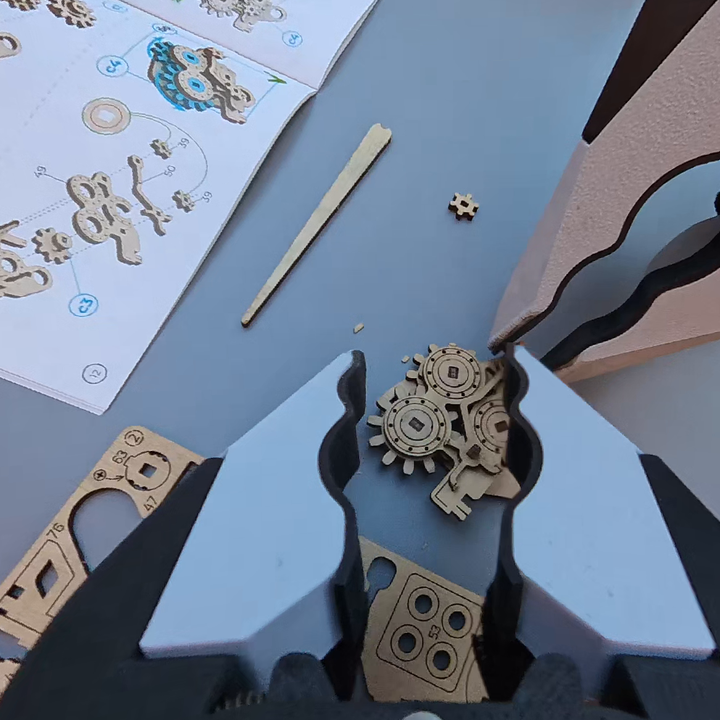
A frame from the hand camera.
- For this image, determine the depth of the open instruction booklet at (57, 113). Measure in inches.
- 8 inches
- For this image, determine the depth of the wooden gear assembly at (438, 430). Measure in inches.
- 6 inches
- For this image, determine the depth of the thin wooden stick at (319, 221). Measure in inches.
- 7 inches
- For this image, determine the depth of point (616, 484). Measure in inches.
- 3 inches
